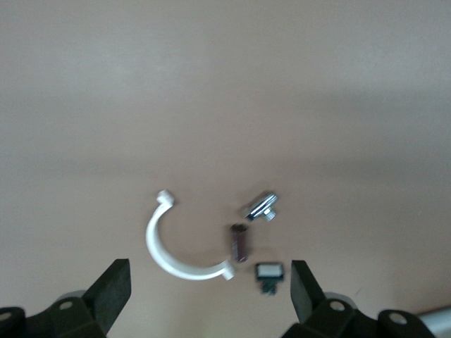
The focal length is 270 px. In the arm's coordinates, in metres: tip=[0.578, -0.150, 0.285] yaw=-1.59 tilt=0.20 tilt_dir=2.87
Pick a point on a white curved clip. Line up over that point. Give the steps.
White curved clip: pixel (176, 267)
Spot straight below the gripper: (229, 160)
Gap right in the picture ≈ -0.102 m
Gap up in the picture ≈ -0.201 m
Picture right, in the arm's axes = (cos(yaw), sin(yaw)) = (cos(-1.59), sin(-1.59)) = (-0.019, -1.000)
Picture up, in the arm's axes = (-sin(yaw), cos(yaw)) = (1.000, -0.019)
Move = gap right × picture right + gap up × picture up = -0.102 × (-0.019, -1.000) + (-0.201) × (1.000, -0.019) = (-0.199, 0.106) m
New position = tip + move = (0.578, -0.150) + (-0.199, 0.106) = (0.379, -0.044) m
Distance to move = √((-0.199)² + 0.106²) = 0.225 m
Lined up before the move (within 0.02 m)? 0.225 ≥ 0.02, so no
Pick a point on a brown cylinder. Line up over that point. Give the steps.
Brown cylinder: pixel (238, 229)
Spot straight below the gripper: (229, 160)
Gap right in the picture ≈ 0.012 m
Gap up in the picture ≈ -0.120 m
Picture right, in the arm's axes = (cos(yaw), sin(yaw)) = (cos(-1.59), sin(-1.59)) = (-0.019, -1.000)
Picture up, in the arm's axes = (-sin(yaw), cos(yaw)) = (1.000, -0.019)
Move = gap right × picture right + gap up × picture up = 0.012 × (-0.019, -1.000) + (-0.120) × (1.000, -0.019) = (-0.120, -0.010) m
New position = tip + move = (0.578, -0.150) + (-0.120, -0.010) = (0.458, -0.160) m
Distance to move = √((-0.120)² + (-0.010)²) = 0.120 m
Lined up before the move (within 0.02 m)? 0.120 ≥ 0.02, so no
